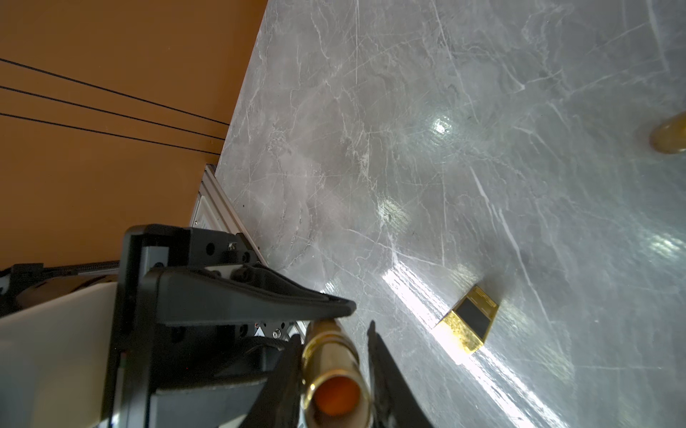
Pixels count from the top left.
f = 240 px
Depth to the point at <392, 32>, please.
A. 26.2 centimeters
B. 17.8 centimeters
A.
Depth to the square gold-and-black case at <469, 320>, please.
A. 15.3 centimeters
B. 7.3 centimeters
A.
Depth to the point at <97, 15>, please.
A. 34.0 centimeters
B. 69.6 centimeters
A.
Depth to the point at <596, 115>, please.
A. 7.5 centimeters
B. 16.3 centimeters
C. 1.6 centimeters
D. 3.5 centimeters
B.
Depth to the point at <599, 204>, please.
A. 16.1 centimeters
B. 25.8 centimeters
A.
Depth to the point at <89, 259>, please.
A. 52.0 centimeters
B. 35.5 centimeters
A.
